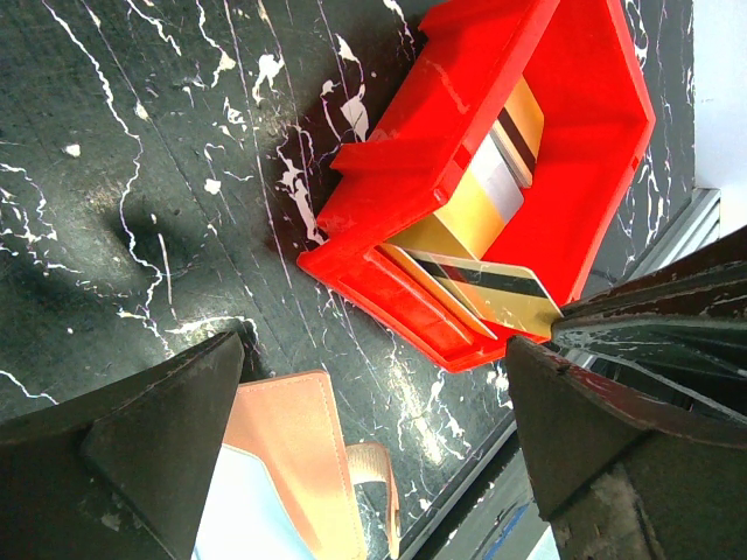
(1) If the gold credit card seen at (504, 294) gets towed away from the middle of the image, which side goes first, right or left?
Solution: Right
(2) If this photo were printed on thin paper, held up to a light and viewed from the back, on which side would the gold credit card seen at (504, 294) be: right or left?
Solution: Left
